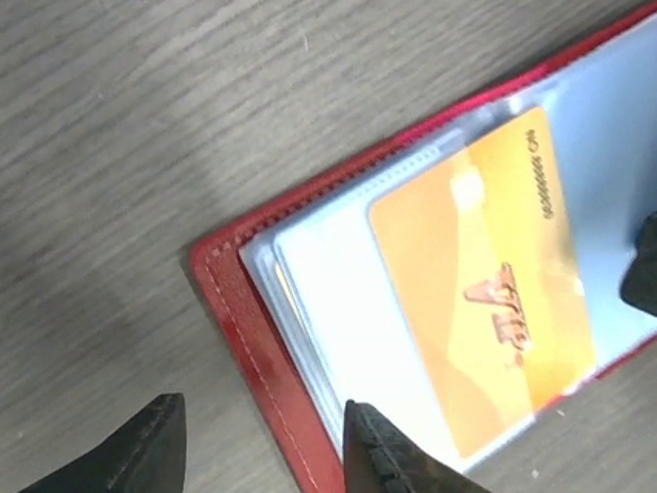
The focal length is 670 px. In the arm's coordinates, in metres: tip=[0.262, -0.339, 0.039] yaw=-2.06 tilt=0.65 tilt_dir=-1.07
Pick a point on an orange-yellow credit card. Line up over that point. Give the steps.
Orange-yellow credit card: pixel (471, 225)
Going straight down, the gripper lands at: (226, 373)
Gap right in the image ≈ 0.059 m
Gap up in the image ≈ 0.036 m
Image right, in the arm's axes = (cos(yaw), sin(yaw)) = (cos(-2.06), sin(-2.06)) = (-0.470, -0.883)
Image up, in the arm's axes = (-sin(yaw), cos(yaw)) = (0.883, -0.470)
Move = gap right · image right + gap up · image up = 0.059 · (-0.470, -0.883) + 0.036 · (0.883, -0.470) = (0.004, -0.069) m
Goal = tip + move = (0.262, -0.339) + (0.004, -0.069) = (0.266, -0.408) m
Distance to move = √(0.004² + (-0.069)²) = 0.069 m
Lined up to begin with (within 0.02 m)? 0.069 ≥ 0.02, so no
